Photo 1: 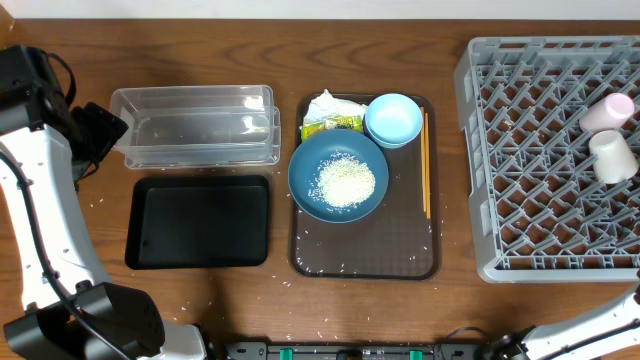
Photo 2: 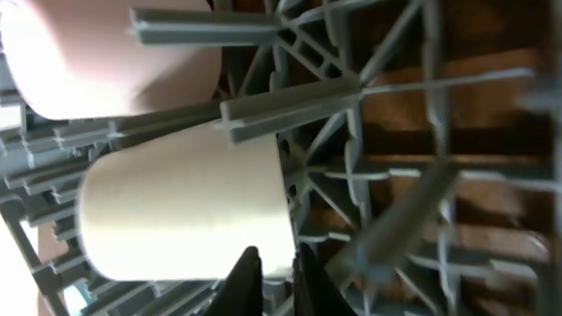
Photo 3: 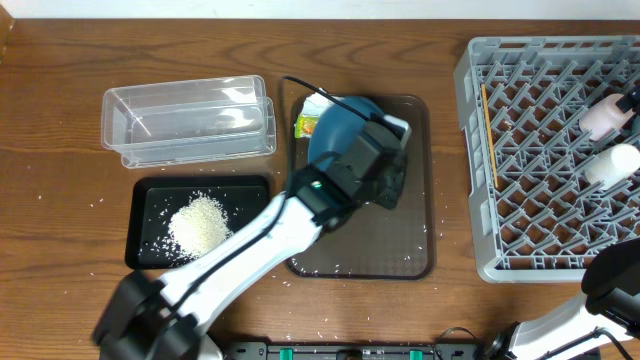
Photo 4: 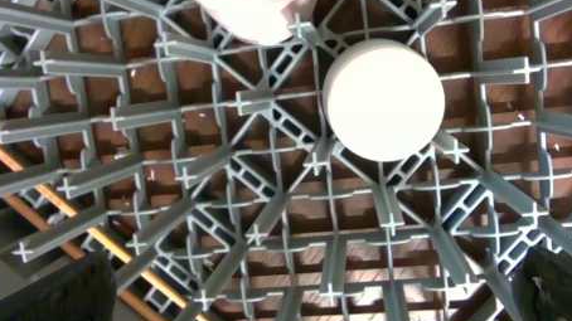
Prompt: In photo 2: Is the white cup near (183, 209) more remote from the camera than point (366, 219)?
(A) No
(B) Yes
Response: (A) No

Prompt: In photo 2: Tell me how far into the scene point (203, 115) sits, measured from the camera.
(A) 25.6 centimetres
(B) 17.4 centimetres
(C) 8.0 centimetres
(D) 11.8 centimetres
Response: (B) 17.4 centimetres

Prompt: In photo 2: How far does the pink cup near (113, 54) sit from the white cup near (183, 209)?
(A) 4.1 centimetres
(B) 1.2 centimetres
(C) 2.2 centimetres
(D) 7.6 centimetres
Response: (D) 7.6 centimetres

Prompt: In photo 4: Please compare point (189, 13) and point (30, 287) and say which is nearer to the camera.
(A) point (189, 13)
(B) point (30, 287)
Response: (B) point (30, 287)

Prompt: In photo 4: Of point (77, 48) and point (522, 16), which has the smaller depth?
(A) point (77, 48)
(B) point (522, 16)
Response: (B) point (522, 16)

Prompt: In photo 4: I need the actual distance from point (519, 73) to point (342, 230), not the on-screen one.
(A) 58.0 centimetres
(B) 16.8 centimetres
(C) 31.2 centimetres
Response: (B) 16.8 centimetres

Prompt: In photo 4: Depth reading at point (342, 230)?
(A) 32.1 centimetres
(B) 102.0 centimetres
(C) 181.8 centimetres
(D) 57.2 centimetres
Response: (A) 32.1 centimetres

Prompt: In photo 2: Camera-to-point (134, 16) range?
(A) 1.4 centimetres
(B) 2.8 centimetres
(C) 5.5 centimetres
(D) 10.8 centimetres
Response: (D) 10.8 centimetres

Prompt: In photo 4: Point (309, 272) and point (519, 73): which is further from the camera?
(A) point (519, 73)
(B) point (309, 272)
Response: (B) point (309, 272)

